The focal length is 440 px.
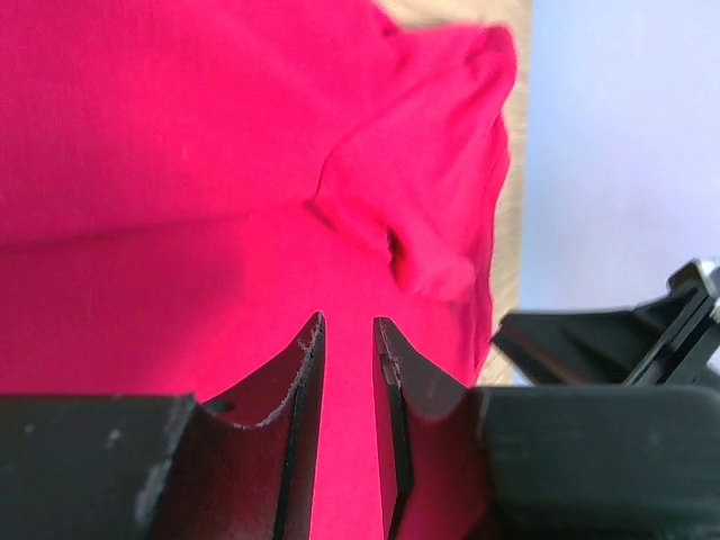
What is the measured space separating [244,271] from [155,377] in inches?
1.83

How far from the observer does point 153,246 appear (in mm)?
133

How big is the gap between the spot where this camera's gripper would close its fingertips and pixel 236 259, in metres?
0.048

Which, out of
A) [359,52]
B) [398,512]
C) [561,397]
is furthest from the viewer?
[359,52]

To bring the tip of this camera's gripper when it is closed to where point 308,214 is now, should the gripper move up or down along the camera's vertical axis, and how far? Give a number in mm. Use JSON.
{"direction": "up", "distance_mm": 43}

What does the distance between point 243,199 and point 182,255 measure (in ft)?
0.098

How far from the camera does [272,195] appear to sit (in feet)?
0.548

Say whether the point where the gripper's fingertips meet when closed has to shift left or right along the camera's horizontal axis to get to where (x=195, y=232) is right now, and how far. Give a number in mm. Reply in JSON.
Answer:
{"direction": "left", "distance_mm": 51}

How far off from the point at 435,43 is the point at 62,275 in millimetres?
213

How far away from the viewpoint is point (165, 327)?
0.140 m

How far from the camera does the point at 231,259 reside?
15.6 centimetres

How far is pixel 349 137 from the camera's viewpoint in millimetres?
197

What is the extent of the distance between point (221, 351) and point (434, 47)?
19.3 centimetres

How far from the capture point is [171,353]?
0.467 ft

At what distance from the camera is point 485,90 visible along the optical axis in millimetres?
281

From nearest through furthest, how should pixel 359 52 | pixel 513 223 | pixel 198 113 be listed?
pixel 198 113, pixel 359 52, pixel 513 223

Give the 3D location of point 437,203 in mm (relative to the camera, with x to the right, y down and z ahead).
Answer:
(47, -43, 272)

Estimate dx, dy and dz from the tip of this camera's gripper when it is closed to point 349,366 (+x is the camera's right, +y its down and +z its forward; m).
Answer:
(-0.003, 0.029, 0.074)

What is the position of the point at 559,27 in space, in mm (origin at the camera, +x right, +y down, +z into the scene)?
(198, -244, 435)

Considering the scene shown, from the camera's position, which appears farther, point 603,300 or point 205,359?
point 603,300

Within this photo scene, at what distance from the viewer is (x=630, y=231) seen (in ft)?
1.442

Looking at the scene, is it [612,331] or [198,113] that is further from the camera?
[612,331]

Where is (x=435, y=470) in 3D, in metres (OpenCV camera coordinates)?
(0.009, 0.023, 0.052)

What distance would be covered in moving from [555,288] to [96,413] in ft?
1.668

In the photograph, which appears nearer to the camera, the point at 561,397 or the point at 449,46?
the point at 561,397

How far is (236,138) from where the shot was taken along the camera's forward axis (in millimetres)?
152

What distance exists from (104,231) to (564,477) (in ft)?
0.417
